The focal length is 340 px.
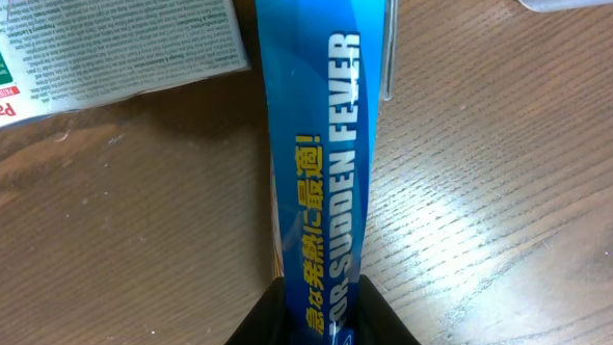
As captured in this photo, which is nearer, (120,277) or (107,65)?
(107,65)

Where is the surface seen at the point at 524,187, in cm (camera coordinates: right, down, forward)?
(12.2, 0.8, 18.4)

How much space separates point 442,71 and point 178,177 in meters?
0.141

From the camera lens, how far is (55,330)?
19.1 cm

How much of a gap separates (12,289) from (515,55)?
287 millimetres

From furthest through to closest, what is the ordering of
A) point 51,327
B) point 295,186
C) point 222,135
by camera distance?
point 51,327
point 222,135
point 295,186

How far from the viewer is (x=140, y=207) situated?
0.173 metres

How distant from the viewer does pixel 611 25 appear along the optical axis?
162 mm

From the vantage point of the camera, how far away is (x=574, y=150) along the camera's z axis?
0.180 m

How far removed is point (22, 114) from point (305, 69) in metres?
0.129

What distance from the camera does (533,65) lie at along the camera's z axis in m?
0.165

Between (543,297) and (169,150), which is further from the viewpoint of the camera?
(543,297)

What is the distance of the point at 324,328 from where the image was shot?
71mm

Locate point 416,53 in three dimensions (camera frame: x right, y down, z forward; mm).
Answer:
(52, -57, 160)

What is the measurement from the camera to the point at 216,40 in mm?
126

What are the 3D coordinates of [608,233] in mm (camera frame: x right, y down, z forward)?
(182, 37, 197)

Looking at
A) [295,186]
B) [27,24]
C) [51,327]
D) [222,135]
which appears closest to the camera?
[295,186]

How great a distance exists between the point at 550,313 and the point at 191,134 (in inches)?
9.61

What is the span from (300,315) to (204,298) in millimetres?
138

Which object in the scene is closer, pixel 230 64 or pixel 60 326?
pixel 230 64

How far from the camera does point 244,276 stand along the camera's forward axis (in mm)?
189

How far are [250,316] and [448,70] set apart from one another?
0.148 meters

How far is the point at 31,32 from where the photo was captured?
0.122 metres
